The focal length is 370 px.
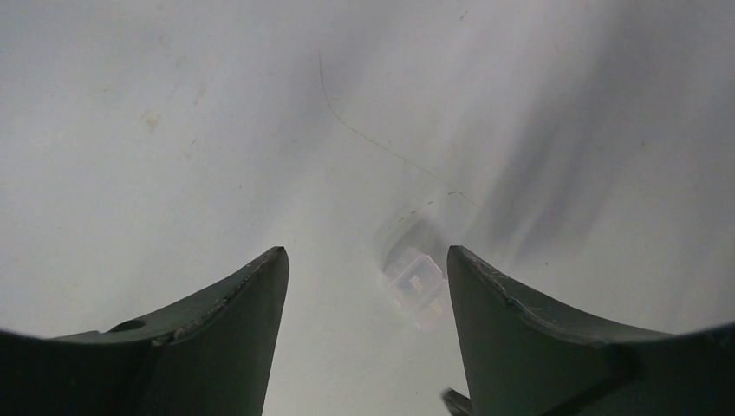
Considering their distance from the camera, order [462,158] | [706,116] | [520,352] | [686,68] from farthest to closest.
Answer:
[706,116]
[686,68]
[462,158]
[520,352]

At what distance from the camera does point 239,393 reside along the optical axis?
0.097m

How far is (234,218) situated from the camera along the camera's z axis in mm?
236

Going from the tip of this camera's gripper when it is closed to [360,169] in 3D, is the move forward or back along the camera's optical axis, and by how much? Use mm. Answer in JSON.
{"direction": "forward", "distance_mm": 110}

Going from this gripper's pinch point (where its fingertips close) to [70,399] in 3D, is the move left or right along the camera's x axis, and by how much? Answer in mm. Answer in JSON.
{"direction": "left", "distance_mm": 37}

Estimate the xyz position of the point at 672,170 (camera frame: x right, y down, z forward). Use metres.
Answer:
(0.308, -0.039, 0.377)

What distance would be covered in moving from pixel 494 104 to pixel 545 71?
0.178ft

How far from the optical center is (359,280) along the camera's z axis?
0.277 meters

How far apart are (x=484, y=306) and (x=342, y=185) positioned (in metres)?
0.168

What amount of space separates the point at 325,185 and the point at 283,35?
0.096 meters

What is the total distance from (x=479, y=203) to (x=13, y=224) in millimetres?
298

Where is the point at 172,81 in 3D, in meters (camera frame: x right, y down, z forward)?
(-0.111, -0.071, 0.209)

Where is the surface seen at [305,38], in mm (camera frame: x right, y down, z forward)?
(-40, -104, 228)

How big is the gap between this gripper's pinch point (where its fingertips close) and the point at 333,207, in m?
0.113

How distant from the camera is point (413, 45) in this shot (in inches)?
9.96

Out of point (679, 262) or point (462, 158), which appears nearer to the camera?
point (462, 158)

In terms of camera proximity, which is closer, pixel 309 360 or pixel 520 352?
pixel 520 352

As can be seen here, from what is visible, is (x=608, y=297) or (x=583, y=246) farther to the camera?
(x=608, y=297)

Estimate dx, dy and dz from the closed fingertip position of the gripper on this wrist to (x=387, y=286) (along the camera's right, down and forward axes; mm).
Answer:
(15, 41, 138)

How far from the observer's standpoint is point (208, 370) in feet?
0.258

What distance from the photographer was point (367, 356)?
29.5 centimetres

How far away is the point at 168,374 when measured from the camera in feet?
0.208

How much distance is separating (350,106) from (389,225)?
90 millimetres

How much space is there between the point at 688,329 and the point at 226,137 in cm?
56.0

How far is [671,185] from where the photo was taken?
15.02 inches

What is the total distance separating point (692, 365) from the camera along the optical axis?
0.041m

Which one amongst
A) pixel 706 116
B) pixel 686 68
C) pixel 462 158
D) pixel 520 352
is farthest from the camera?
pixel 706 116
